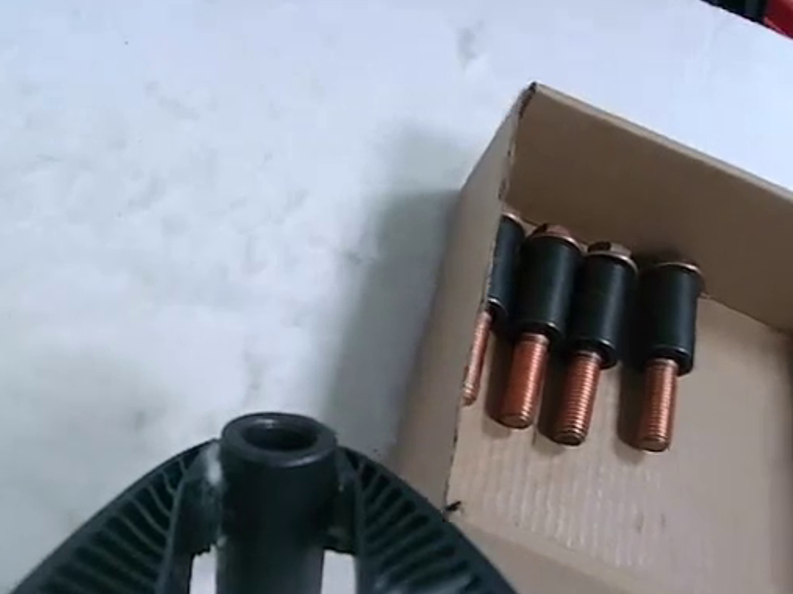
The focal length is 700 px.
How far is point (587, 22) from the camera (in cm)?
33.0
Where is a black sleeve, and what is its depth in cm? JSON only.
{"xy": [279, 533], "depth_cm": 12.2}
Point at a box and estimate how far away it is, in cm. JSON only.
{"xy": [606, 586], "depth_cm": 16.0}
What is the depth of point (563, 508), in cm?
20.9
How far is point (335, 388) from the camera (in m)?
0.213
